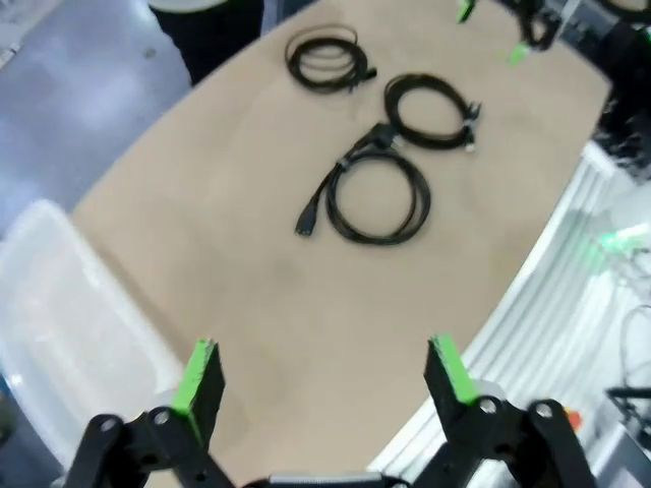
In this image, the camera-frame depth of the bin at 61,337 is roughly 45.4 cm.
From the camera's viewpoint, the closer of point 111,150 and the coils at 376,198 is the coils at 376,198.
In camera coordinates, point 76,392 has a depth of 43.1 cm.
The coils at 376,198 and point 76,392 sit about 53.5 cm from each other.
